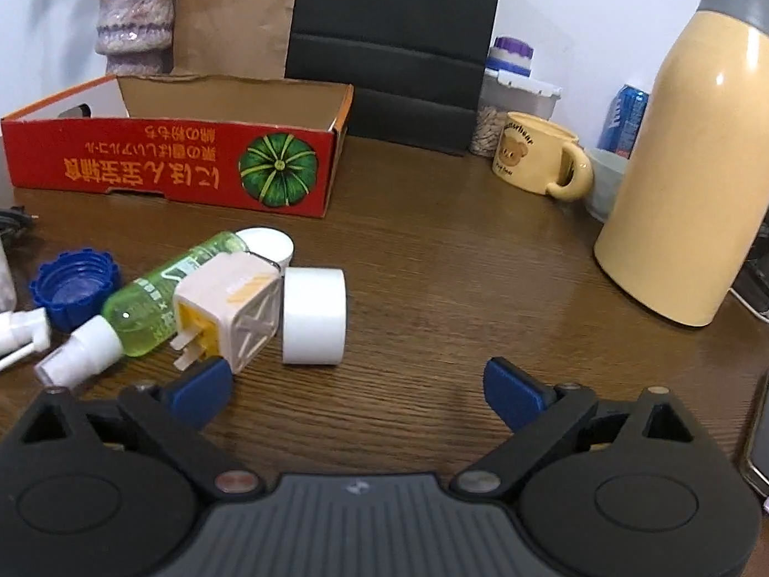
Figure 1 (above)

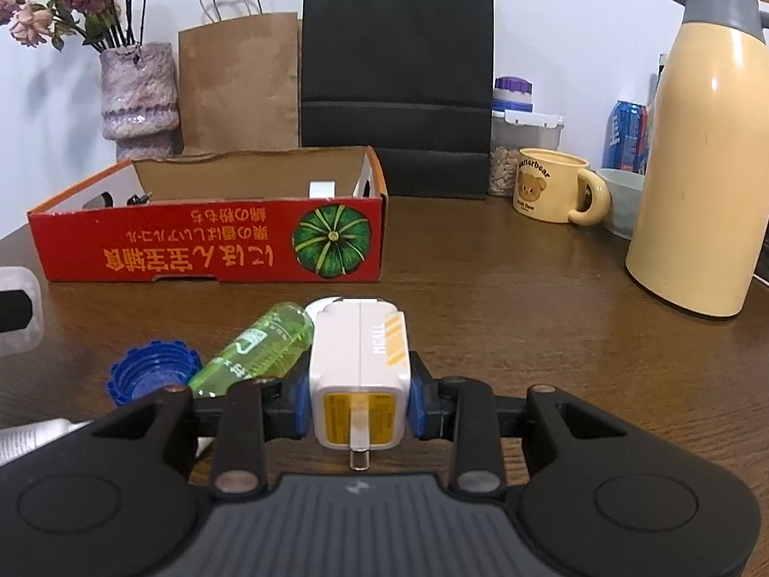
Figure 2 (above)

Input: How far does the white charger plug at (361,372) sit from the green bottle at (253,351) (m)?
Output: 0.100
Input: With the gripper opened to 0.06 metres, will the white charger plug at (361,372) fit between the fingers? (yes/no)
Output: Yes
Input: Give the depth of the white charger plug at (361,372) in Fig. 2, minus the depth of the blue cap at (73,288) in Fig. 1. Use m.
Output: -0.077
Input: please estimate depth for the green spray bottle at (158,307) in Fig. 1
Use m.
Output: 0.173
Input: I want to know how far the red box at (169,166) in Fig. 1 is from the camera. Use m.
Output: 0.292
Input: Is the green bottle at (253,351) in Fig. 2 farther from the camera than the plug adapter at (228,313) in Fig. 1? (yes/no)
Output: Yes
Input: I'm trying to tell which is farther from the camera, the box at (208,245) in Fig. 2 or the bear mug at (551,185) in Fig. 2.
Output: bear mug
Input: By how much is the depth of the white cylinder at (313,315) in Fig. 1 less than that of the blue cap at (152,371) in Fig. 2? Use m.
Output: 0.036
